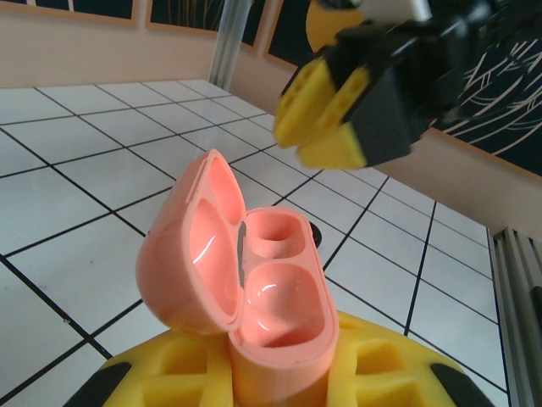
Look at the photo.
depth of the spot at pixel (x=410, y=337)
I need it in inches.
Approximately 12.8 inches.
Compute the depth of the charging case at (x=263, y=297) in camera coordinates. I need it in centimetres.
It's 7.4 centimetres away.
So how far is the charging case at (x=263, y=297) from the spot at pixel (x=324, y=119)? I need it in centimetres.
Roughly 14.8 centimetres in a straight line.
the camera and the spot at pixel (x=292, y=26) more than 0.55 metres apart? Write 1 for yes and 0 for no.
1
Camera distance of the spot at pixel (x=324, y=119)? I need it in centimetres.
I'd estimate 20.0 centimetres.
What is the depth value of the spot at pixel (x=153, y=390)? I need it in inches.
Maybe 2.2 inches.
